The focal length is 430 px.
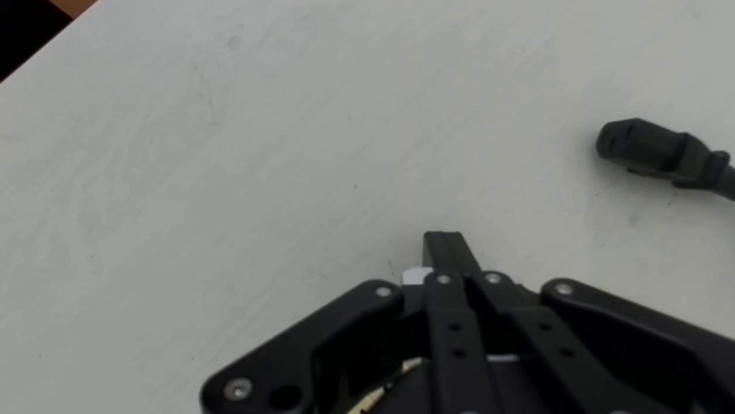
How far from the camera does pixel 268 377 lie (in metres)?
0.09

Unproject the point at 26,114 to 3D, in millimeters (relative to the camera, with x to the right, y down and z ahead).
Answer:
(-135, -37, 172)

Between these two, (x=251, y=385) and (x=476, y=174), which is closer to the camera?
(x=251, y=385)

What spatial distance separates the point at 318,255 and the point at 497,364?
96 mm

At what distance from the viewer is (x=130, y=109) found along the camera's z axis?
0.17 metres

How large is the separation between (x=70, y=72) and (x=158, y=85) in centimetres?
3.5

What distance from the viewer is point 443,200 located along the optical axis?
17.8 cm

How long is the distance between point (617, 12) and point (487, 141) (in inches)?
3.10

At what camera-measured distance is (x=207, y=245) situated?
17.4 cm

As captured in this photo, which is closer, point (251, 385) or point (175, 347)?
point (251, 385)

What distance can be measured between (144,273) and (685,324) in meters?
0.18

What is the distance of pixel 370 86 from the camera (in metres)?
0.18

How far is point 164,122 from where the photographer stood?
175 mm

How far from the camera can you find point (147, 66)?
0.17 metres

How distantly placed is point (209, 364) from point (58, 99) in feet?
0.40

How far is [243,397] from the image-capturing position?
0.08m

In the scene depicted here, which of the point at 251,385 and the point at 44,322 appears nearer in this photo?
the point at 251,385

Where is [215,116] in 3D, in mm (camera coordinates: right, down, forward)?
(-61, -37, 176)

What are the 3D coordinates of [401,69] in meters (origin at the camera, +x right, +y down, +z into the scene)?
(0.014, -0.057, 0.179)

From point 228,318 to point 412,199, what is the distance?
8.9cm

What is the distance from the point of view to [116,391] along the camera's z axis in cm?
17.1
